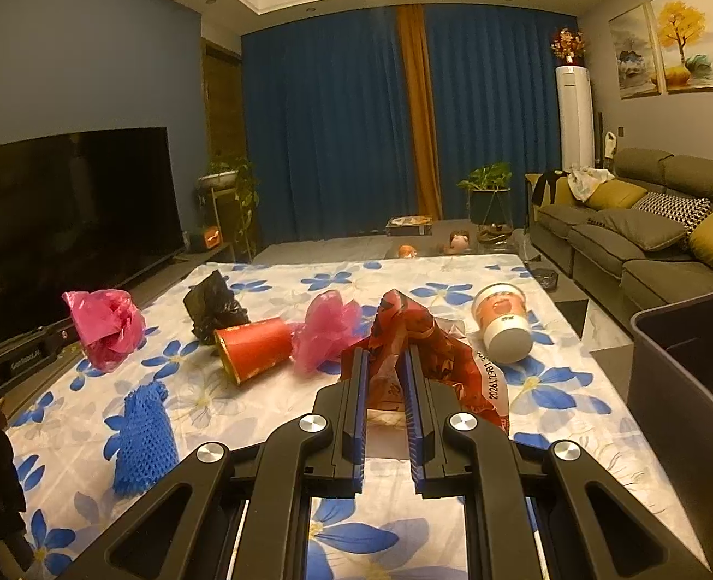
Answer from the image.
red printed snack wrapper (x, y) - (x=442, y=357)
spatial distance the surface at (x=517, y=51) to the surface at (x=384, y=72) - 1.41 meters.
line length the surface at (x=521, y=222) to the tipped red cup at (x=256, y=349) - 3.37 meters.
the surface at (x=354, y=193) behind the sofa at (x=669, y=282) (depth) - 2.48 meters.
